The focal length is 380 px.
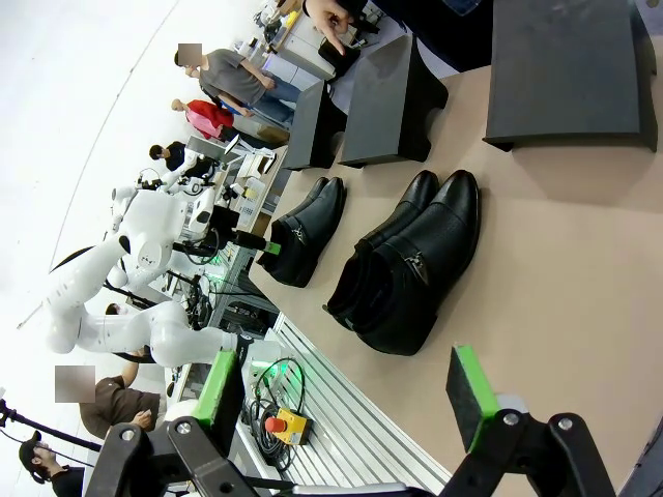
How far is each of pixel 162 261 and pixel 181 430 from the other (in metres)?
0.720

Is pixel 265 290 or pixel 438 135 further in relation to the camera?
pixel 265 290

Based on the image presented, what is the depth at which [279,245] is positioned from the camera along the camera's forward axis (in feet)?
2.779

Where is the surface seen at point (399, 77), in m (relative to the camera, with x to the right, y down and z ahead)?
(0.121, -0.323, 0.618)

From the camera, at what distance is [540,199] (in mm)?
406

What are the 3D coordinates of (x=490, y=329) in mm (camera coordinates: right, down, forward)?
(185, 87, 407)

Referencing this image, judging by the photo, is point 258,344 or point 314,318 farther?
point 258,344

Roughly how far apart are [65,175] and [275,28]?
237.2 cm

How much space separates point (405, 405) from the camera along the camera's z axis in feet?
1.535

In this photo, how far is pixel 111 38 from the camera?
2.695 m

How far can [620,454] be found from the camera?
0.222 meters

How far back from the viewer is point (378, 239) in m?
0.508

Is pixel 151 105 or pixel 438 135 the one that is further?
pixel 151 105

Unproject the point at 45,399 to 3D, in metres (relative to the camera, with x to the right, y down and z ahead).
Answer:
(-2.975, 1.486, 2.860)

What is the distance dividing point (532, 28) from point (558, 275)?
30.9 cm

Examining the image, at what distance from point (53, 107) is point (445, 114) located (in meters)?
3.592

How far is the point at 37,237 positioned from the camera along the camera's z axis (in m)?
2.737

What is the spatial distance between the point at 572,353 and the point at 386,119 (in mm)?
500

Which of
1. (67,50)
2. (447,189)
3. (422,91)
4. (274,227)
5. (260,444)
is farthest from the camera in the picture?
(67,50)

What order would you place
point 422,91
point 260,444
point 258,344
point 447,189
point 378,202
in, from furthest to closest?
point 258,344, point 260,444, point 378,202, point 422,91, point 447,189

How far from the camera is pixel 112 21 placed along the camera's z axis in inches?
104.29

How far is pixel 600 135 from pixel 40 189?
3.839m

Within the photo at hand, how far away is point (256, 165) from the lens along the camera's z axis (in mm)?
1959
